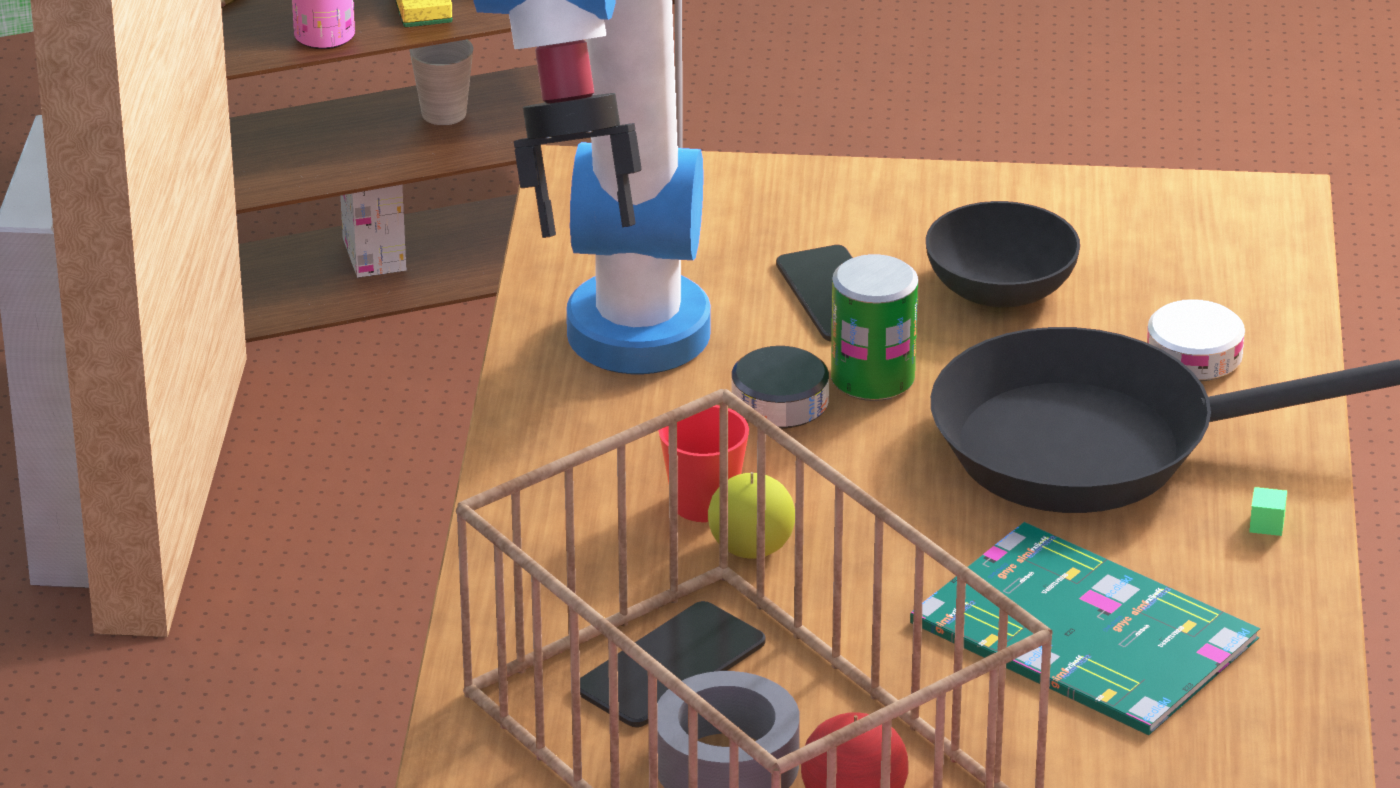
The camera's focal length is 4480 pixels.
The nearer to the camera, of point <1352, 319> and the phone at pixel <680, 651>, is the phone at pixel <680, 651>.
The segment joining the can at pixel <782, 384> and the phone at pixel <680, 651> has a length of 1.2ft.
Relative to the camera, the can at pixel <782, 384> sits at a depth of 12.7ft.
The distance separating the cup at pixel <703, 458> and the book at pixel <1098, 627> is roughly 1.2ft.
From the lens, the book at pixel <1098, 627> is about 11.9ft away.
The distance separating point <1073, 26> and point <965, 643> is roughly 9.1ft.
The z-distance from the camera to point <965, 643> is 11.9ft.
The segment joining point <749, 522> and point <676, 766> has a length of 1.0ft.
